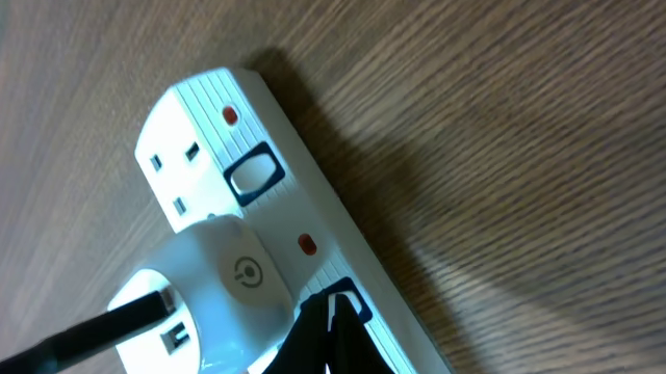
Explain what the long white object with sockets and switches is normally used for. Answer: It is used to supply mains power to several electrical devices from one outlet.
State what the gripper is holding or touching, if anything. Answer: Possibly the white plug-in device; contact is unclear
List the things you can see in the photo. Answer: A white power strip with a white plug-in device on it, a wooden surface and dark gripper parts are in view.
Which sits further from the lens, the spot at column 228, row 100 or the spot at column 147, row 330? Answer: spot at column 228, row 100
